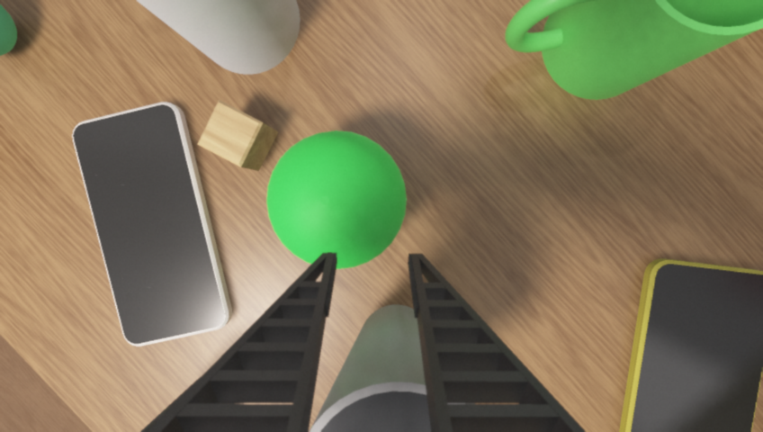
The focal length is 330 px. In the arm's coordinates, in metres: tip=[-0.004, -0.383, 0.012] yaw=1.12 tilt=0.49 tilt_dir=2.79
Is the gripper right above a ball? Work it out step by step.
Ball: at (336, 198)
Going straight down, the gripper lands at: (377, 244)
Gap right in the image ≈ -0.017 m
Gap up in the image ≈ 0.022 m
Image right, in the arm's axes = (cos(yaw), sin(yaw)) = (cos(1.12), sin(1.12)) = (0.436, 0.900)
Image up, in the arm's axes = (-sin(yaw), cos(yaw)) = (-0.900, 0.436)
Move = gap right * image right + gap up * image up = -0.017 * (0.436, 0.900) + 0.022 * (-0.900, 0.436) = (-0.027, -0.006) m
Goal = tip + move = (-0.004, -0.383) + (-0.027, -0.006) = (-0.031, -0.389) m
Distance to move = sqrt((-0.027)^2 + (-0.006)^2) = 0.028 m
Lined up (within 0.02 m)? 0.028 >= 0.02, so no
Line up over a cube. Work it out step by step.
Cube: at (237, 137)
Going straight down, the gripper lands at: (377, 244)
Gap right in the image ≈ -0.082 m
Gap up in the image ≈ 0.056 m
Image right, in the arm's axes = (cos(yaw), sin(yaw)) = (cos(1.12), sin(1.12)) = (0.436, 0.900)
Image up, in the arm's axes = (-sin(yaw), cos(yaw)) = (-0.900, 0.436)
Move = gap right * image right + gap up * image up = -0.082 * (0.436, 0.900) + 0.056 * (-0.900, 0.436) = (-0.086, -0.049) m
Goal = tip + move = (-0.004, -0.383) + (-0.086, -0.049) = (-0.090, -0.432) m
Distance to move = sqrt((-0.086)^2 + (-0.049)^2) = 0.099 m
Already lined up (within 0.02 m)? 0.099 >= 0.02, so no
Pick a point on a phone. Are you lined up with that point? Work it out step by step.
Phone: at (153, 223)
Going straight down, the gripper lands at: (377, 244)
Gap right in the image ≈ -0.146 m
Gap up in the image ≈ 0.004 m
Image right, in the arm's axes = (cos(yaw), sin(yaw)) = (cos(1.12), sin(1.12)) = (0.436, 0.900)
Image up, in the arm's axes = (-sin(yaw), cos(yaw)) = (-0.900, 0.436)
Move = gap right * image right + gap up * image up = -0.146 * (0.436, 0.900) + 0.004 * (-0.900, 0.436) = (-0.067, -0.130) m
Goal = tip + move = (-0.004, -0.383) + (-0.067, -0.130) = (-0.071, -0.513) m
Distance to move = sqrt((-0.067)^2 + (-0.130)^2) = 0.146 m
Lined up (within 0.02 m)? 0.146 >= 0.02, so no
